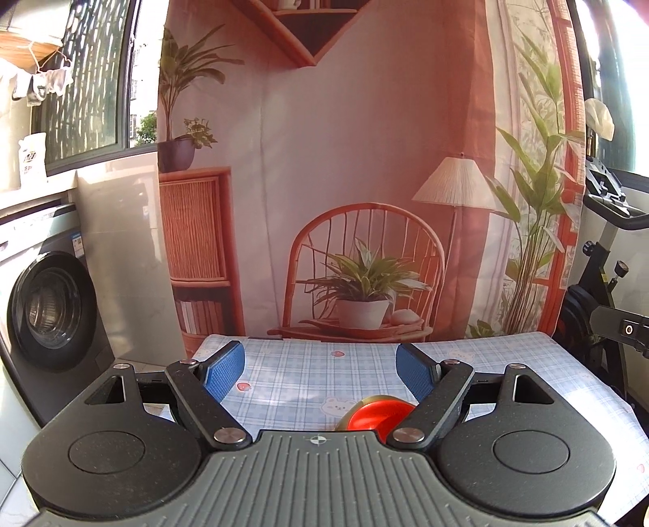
Input: How far away from the viewer does the surface at (306, 160) sit?
Output: Approximately 26.2 inches.
Input: Which is farther from the spot the photo was taken from, the surface at (519, 426) or the surface at (79, 301)?
Output: The surface at (79, 301).
Input: In terms of depth, which comes first from the camera: the surface at (532, 356) or the surface at (134, 109)?
Output: The surface at (532, 356).
Input: How far back from the lens is the surface at (488, 253)?
Output: Approximately 29.4 inches.
Input: Find the depth of the surface at (231, 202).
Output: Approximately 27.4 inches.
